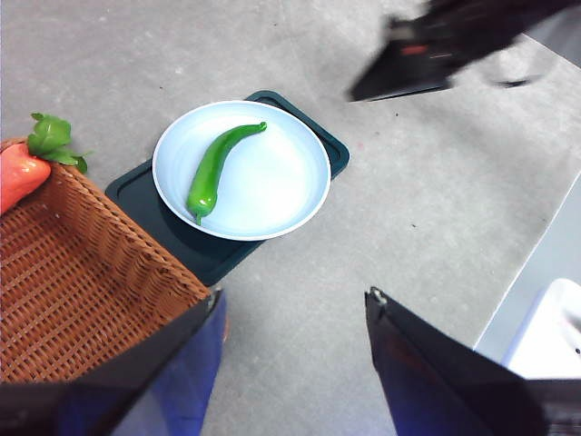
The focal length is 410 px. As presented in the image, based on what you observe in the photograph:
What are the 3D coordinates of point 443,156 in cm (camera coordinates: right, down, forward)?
(20.2, -8.6, 57.0)

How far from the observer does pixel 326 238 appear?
472mm

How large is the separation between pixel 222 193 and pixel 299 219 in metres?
0.10

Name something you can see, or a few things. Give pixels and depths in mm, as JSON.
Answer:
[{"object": "plate", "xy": [272, 191], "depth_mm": 486}, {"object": "basket", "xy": [82, 272], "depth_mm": 390}]

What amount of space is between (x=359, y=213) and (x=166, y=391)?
45.4 centimetres

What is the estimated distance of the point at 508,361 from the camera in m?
0.43

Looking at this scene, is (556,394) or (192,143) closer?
(556,394)

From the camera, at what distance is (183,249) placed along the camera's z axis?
17.01 inches

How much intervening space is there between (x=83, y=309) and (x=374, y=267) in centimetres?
29.3

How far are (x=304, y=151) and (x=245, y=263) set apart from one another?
0.548ft

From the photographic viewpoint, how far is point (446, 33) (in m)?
0.33

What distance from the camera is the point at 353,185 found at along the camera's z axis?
0.52 metres

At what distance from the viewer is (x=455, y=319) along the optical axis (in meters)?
0.45

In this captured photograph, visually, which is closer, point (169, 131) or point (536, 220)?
point (169, 131)

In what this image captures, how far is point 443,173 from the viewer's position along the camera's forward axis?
1.821 feet

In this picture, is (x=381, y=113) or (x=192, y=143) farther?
(x=381, y=113)

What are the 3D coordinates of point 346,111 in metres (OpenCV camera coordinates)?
(0.069, -0.152, 0.584)

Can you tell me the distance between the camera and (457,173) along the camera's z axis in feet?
1.84
